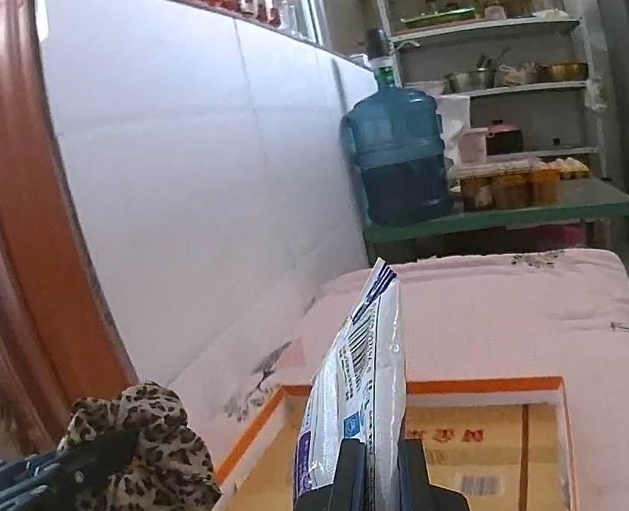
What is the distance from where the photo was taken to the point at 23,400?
0.391 meters

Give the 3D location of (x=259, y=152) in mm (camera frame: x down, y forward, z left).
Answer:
(-188, 807, 102)

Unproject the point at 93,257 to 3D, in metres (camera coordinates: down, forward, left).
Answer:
(-0.006, 0.430, 0.228)

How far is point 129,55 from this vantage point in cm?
50.5

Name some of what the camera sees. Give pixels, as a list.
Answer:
- box (565, 473)

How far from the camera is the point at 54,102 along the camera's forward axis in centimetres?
39.3

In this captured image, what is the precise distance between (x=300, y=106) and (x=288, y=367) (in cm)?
64.6

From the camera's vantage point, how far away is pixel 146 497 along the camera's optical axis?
0.177 meters

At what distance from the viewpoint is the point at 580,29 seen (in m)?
1.896

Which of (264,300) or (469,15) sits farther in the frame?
(469,15)

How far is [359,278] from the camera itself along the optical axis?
0.873 metres

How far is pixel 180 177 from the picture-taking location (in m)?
0.588

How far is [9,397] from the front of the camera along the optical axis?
1.376ft

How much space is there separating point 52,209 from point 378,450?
0.401 meters

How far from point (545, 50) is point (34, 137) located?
2.544 m

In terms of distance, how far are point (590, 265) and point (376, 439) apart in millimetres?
688

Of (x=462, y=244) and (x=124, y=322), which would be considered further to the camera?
(x=462, y=244)

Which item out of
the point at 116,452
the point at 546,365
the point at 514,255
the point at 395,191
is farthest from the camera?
the point at 395,191
